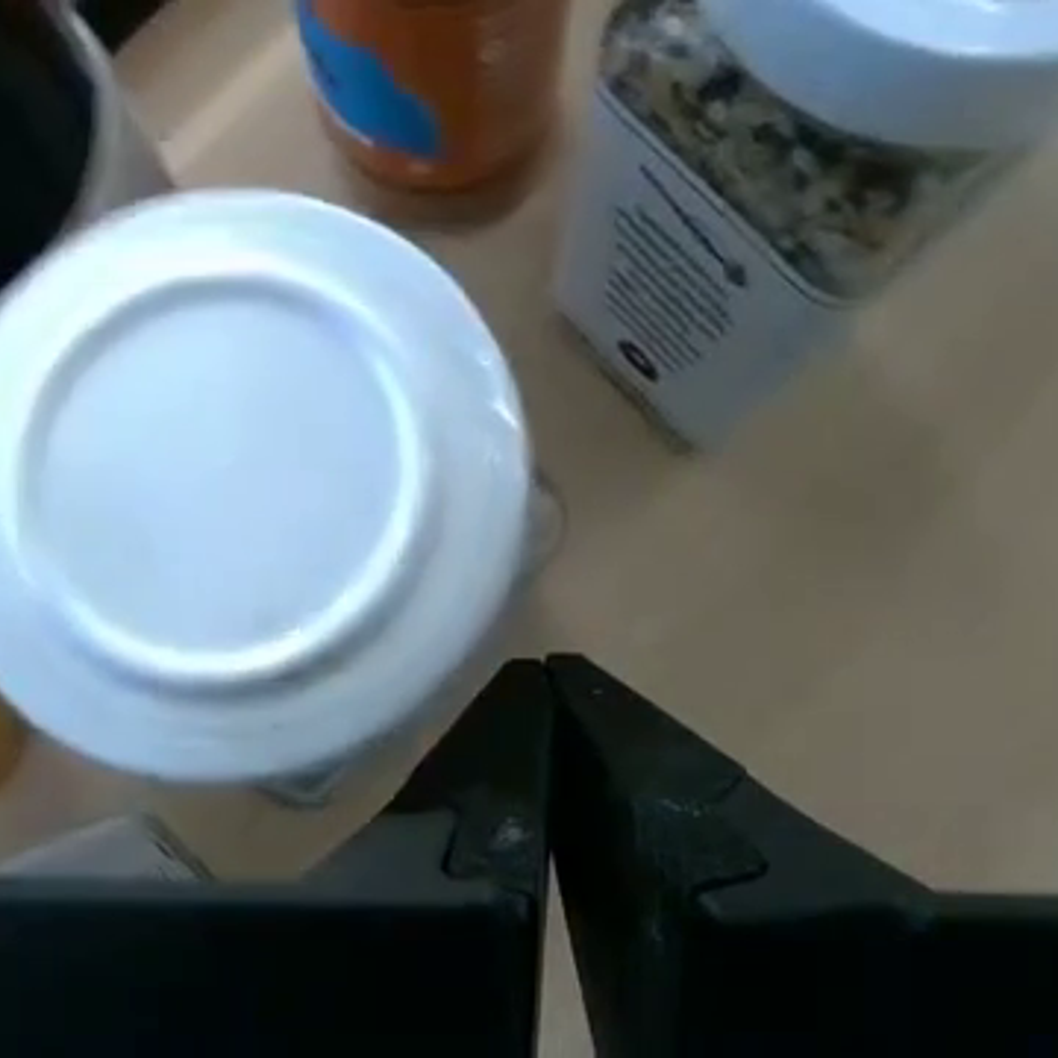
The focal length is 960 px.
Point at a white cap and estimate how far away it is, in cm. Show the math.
Pixel: (227, 474)
Endpoints: (226, 192), (226, 780)
Apparent size = 780 - 192 = 588 px
Actual size: about 4.3 cm
Depth = focal length * actual size / apparent size = 960 * 4.3 / 588 = 7.0 cm
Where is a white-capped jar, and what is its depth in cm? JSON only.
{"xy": [803, 119], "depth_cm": 8.5}
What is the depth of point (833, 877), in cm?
5.9
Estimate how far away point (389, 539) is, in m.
0.067
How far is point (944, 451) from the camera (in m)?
0.176
